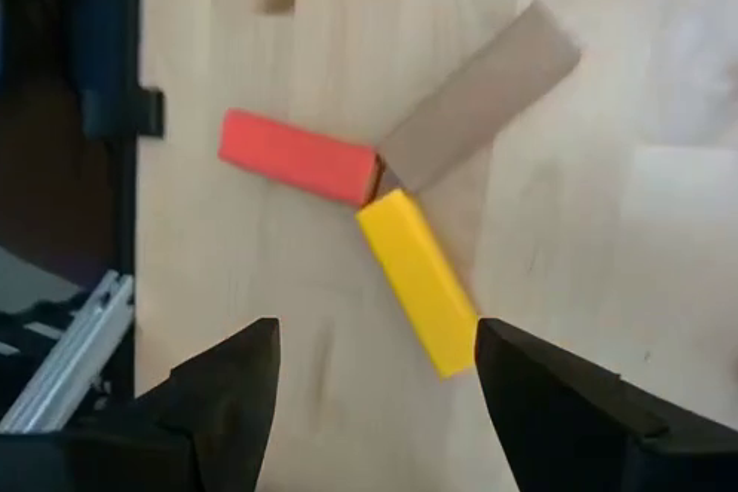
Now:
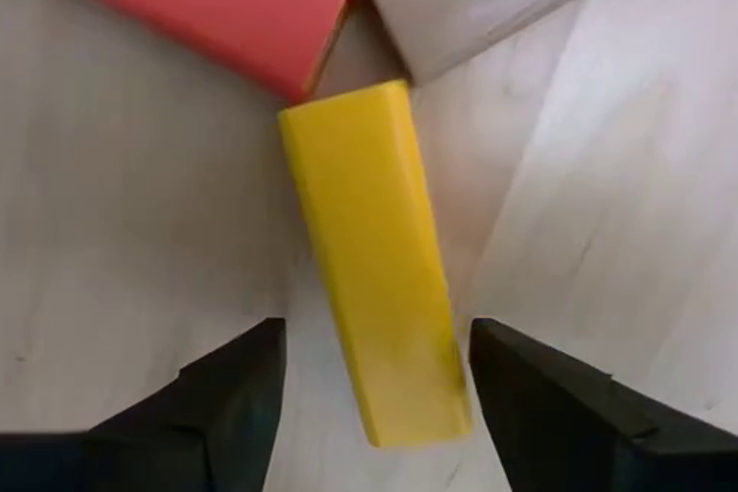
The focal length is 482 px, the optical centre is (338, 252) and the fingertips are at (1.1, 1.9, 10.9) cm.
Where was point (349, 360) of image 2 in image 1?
[419, 339]
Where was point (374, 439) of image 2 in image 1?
[438, 371]
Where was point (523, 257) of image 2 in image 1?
[498, 269]
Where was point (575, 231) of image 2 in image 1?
[523, 252]
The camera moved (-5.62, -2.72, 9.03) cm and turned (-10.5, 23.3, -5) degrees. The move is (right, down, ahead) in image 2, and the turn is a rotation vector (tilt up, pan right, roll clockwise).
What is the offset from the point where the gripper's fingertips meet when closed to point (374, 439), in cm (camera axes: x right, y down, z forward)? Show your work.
Match in image 1: (438, 371)
Lens distortion: small
With the camera's turn undone = (438, 371) rotated by (10.5, -23.3, 5) degrees = (232, 279)
Parallax in y = 279 - 439 = -160 px
Pixels from centre = 279 - 252 = 27 px
Depth = (focal length · move down - pixels from centre · move ahead) / parallax = (482 · (-2.72) - 27 · 9.03) / (-160) = (-1311.04 - 243.81) / (-160) = -1554.85 / (-160) = 9.7 cm
Right of the camera = (x - centre x) · depth / focal length = (374 - 338) · 9.7 / 482 = 0.7 cm
Down from the camera = (y - centre y) · depth / focal length = (439 - 252) · 9.7 / 482 = 3.8 cm
Offset = (right, down, depth) - fingertips = (0.7, 3.8, 9.7) - (1.1, 1.9, 10.9) = (-0.4, 1.9, -1.2) cm
Between the fingers? maybe
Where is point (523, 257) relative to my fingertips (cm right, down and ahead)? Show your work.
Match in image 1: (498, 269)
Lens distortion: small
With the camera's turn undone = (498, 269) rotated by (10.5, -23.3, 5) degrees = (298, 185)
Parallax in x = 298 - 523 = -225 px
Pixels from centre = 298 - 338 = -40 px
Depth = (focal length · move right - pixels from centre · move ahead) / parallax = (482 · (-5.62) - (-40) · 9.03) / (-225) = (-2708.84 - (-361.2)) / (-225) = -2347.64 / (-225) = 10.4 cm
Right of the camera = (x - centre x) · depth / focal length = (523 - 338) · 10.4 / 482 = 4.0 cm
Down from the camera = (y - centre y) · depth / focal length = (257 - 252) · 10.4 / 482 = 0.1 cm
Offset = (right, down, depth) - fingertips = (4.0, 0.1, 10.4) - (1.1, 1.9, 10.9) = (2.9, -1.8, -0.5) cm
Between the fingers? no
